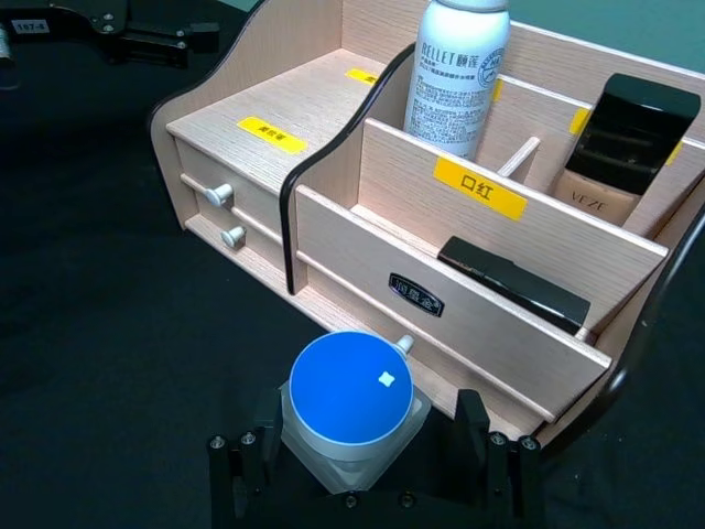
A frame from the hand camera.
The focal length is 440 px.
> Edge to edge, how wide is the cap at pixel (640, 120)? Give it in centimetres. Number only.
3.7
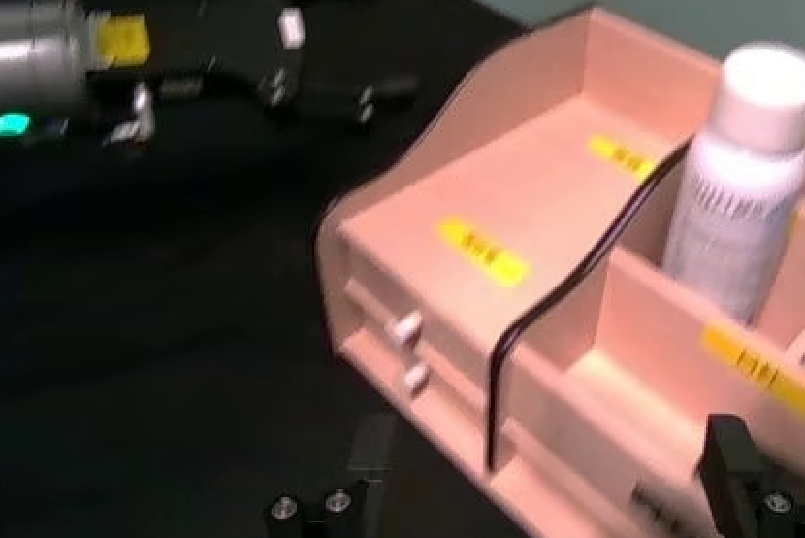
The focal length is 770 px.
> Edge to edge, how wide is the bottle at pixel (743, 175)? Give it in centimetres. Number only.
4.1
